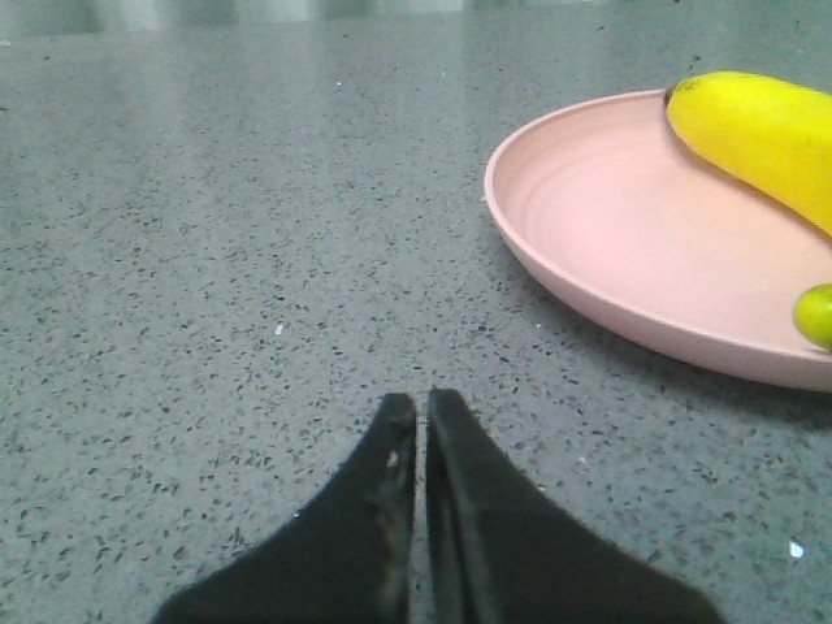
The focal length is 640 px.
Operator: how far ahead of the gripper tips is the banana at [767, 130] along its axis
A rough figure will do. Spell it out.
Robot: Six inches
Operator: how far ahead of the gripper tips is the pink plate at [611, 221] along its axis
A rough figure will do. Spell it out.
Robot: Six inches
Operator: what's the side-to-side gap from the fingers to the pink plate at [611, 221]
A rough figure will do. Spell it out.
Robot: Right three inches
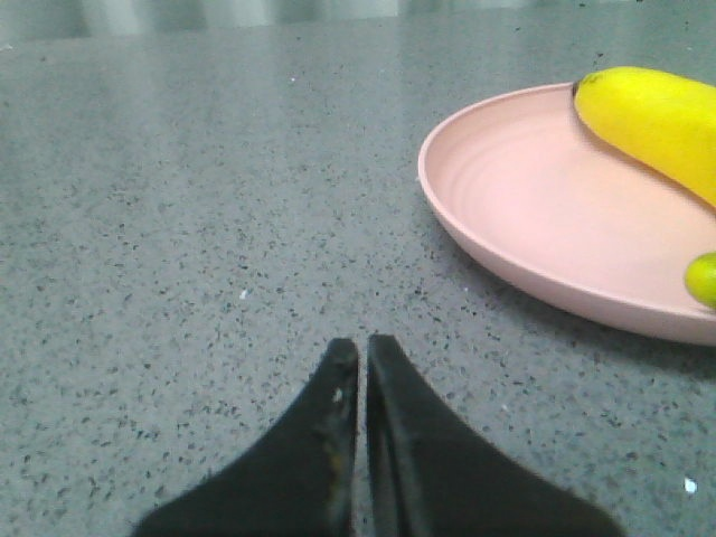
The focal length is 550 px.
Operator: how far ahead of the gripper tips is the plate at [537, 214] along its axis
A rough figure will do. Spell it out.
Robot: Six inches
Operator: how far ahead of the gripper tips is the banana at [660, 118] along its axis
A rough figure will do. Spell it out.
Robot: Six inches
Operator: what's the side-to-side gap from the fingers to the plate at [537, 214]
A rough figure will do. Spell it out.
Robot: Right three inches
